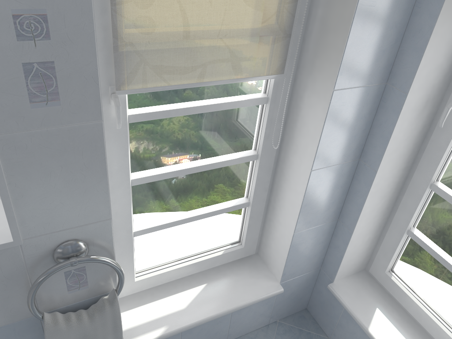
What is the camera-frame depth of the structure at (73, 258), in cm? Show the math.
Opposite edges: (27, 303), (123, 271)
Real span across the view ≈ 31.8 cm
Span in pixels = sqrt((123 - 27)^2 + (303 - 271)^2) = 101 px
Focal length ≈ 390 px
Depth = focal length * real span / span in pixels = 390 * 31.8 / 101 = 122.8 cm
